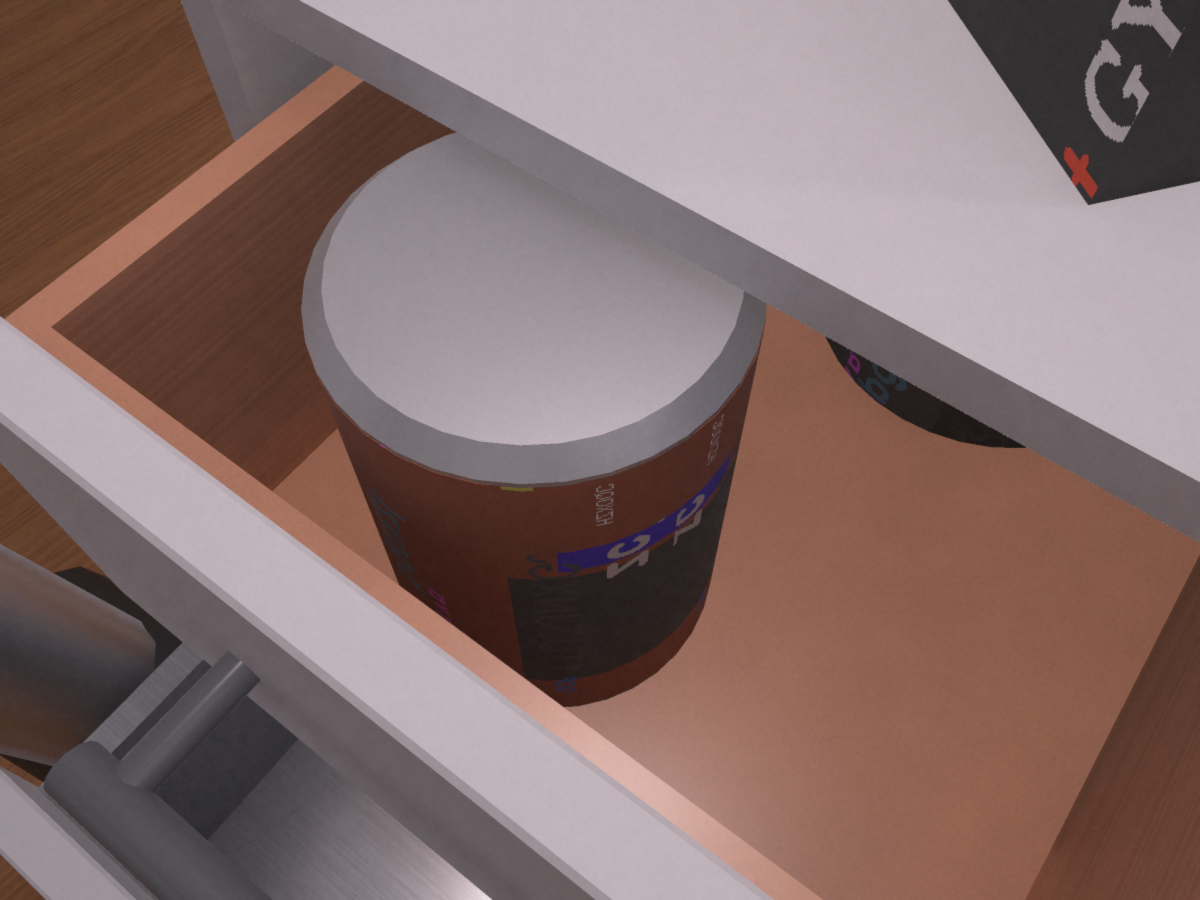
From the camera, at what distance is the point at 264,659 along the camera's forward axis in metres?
0.16

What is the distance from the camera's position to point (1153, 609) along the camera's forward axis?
0.841 feet

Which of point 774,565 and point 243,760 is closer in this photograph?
point 774,565

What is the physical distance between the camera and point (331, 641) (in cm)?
13.5

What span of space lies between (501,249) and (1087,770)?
0.568ft

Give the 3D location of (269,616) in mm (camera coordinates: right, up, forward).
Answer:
(-42, -21, 137)

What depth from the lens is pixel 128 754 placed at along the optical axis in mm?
181

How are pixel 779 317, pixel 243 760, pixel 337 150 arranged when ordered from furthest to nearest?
pixel 243 760 > pixel 779 317 > pixel 337 150

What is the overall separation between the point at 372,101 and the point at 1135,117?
0.487 feet

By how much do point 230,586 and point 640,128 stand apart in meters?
0.09

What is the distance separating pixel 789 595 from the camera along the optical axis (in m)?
0.26

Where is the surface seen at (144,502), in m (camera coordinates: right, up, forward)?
(-0.062, -0.007, 0.146)

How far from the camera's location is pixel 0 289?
0.81 m

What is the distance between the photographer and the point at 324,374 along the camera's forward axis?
0.530ft

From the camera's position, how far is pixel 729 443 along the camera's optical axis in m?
0.18

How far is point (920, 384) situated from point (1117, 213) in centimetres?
3.9

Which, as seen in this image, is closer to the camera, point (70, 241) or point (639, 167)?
point (639, 167)
